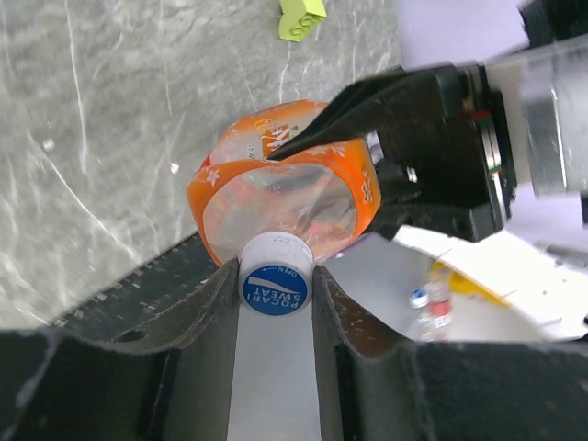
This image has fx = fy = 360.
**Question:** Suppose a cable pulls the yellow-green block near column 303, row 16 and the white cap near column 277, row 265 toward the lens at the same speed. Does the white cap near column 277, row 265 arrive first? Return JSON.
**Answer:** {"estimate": "yes"}

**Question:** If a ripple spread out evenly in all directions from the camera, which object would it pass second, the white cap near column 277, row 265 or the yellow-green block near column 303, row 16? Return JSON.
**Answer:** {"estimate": "the yellow-green block"}

